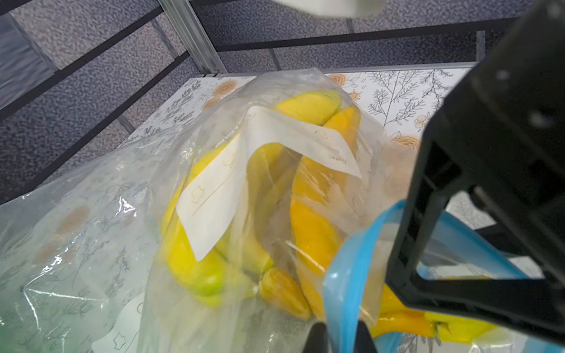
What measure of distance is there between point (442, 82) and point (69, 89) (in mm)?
522

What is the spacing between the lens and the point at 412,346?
19.8 cm

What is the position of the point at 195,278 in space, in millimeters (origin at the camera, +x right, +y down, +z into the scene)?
(-54, 62, 229)

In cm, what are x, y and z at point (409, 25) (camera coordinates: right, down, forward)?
(18.1, -20.1, 42.5)

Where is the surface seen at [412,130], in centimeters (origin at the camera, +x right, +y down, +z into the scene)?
(13.6, -4.5, 31.7)

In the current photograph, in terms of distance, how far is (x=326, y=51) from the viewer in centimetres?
53.0

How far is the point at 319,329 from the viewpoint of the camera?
9.1cm

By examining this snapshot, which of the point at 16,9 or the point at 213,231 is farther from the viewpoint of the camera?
the point at 16,9

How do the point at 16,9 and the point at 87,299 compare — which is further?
the point at 16,9

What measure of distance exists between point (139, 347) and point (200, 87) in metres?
0.40

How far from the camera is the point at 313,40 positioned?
52.9 centimetres

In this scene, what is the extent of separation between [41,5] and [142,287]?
403 millimetres

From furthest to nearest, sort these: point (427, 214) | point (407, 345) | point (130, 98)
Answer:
point (130, 98), point (407, 345), point (427, 214)

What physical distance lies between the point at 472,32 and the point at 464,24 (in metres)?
0.01

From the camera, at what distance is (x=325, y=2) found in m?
0.09

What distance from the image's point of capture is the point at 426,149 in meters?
0.08

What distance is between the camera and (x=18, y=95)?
48.0cm

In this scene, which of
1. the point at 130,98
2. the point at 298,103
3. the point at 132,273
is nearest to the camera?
the point at 298,103

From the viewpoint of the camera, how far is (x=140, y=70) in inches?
23.45

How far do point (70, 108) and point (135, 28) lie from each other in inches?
6.43

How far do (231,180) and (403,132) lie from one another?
0.625ft

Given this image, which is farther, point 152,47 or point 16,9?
point 152,47

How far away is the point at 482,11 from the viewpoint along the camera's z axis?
0.36 meters
